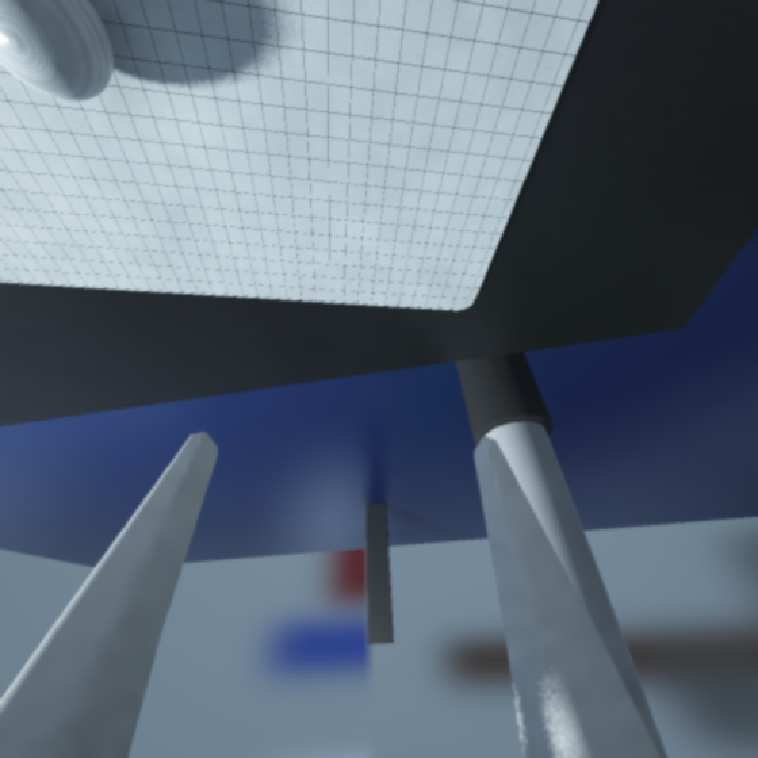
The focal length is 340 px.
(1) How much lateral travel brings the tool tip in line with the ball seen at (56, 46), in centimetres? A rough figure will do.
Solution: 10 cm to the left
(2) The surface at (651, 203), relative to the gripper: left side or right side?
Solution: Right
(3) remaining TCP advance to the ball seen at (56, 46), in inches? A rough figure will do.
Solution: 4 in
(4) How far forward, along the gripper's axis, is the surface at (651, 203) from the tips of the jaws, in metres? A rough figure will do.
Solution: 0.16 m
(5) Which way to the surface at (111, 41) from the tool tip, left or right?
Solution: Left
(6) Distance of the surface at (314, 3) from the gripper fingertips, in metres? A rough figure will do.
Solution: 0.18 m
